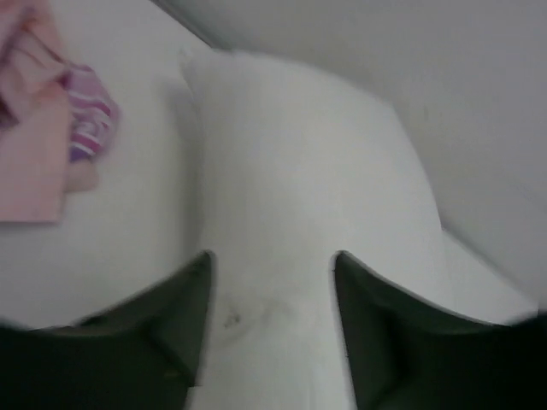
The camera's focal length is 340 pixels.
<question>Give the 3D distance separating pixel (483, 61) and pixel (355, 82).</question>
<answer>~173 millimetres</answer>
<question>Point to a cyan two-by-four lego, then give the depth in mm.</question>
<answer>The camera can't see the cyan two-by-four lego from here.</answer>
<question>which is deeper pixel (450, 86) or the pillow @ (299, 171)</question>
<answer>pixel (450, 86)</answer>
